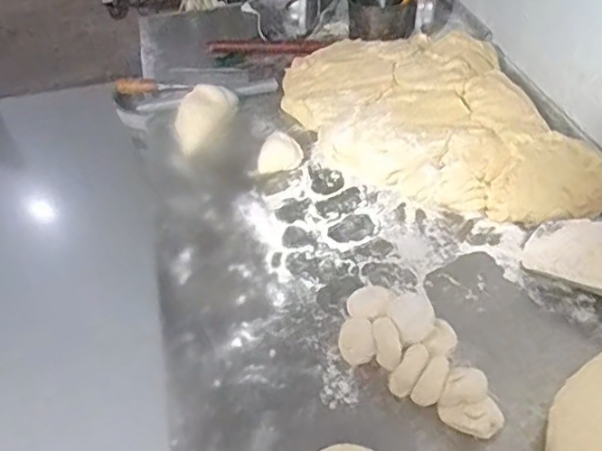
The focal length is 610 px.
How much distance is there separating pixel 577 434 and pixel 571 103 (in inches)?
28.78

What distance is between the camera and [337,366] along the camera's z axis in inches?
30.58

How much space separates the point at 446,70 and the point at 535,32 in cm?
35.9

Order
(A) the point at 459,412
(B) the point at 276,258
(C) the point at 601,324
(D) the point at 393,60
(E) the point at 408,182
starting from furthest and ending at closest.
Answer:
(D) the point at 393,60, (E) the point at 408,182, (B) the point at 276,258, (C) the point at 601,324, (A) the point at 459,412

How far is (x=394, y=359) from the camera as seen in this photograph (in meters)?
0.749

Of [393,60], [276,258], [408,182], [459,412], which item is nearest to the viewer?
[459,412]

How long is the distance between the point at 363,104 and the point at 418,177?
0.201 metres

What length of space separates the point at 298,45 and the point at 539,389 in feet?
3.138

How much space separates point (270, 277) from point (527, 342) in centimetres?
35.9

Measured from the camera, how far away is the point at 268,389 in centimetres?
75.6

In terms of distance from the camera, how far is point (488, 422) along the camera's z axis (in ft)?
2.270

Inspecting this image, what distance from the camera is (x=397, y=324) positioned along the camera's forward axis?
2.524ft

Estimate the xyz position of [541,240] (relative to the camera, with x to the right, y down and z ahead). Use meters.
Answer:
(0.356, 0.023, 0.901)

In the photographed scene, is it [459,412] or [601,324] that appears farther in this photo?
[601,324]

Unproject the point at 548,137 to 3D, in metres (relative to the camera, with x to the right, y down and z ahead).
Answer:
(0.411, -0.146, 1.014)

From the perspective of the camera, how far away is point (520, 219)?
3.078 ft

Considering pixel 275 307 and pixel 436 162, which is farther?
pixel 436 162

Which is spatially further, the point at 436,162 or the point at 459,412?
the point at 436,162

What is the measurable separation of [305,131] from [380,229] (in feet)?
0.928

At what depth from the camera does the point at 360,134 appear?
104.6 centimetres

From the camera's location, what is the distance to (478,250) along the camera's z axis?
91.1cm

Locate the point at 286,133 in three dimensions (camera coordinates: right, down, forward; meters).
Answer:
(-0.028, -0.172, 1.130)

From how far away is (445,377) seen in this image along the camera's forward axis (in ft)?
2.370
